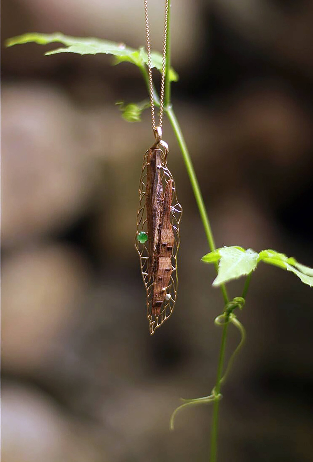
Input: How wide does the hand have to open to take the leaf-shaped pendant, in centimeters? Leave out the unit.
Output: 1.4
Input: How long is the leaf-shaped pendant, in centimeters? Leave out the unit.
Output: 5.7
Input: distance from the serrated green leaf at [93, 49] to the leaf-shaped pendant at [158, 235], in centimeters? Leave out the unit.
Output: 6.4
